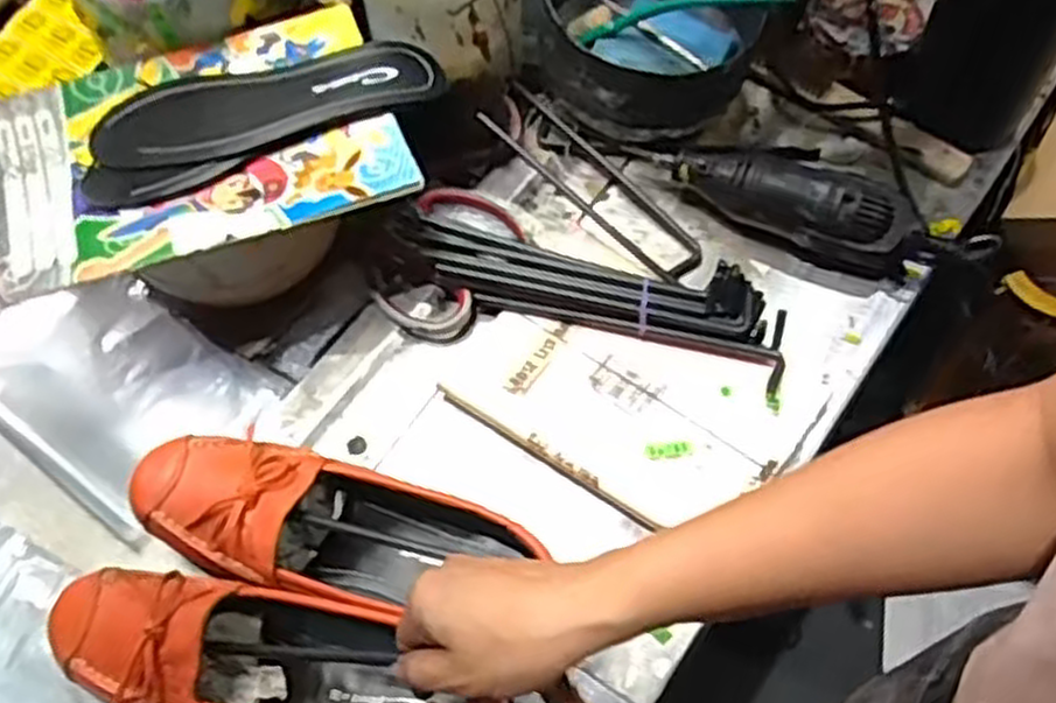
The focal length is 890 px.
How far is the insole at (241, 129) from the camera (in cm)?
56.6
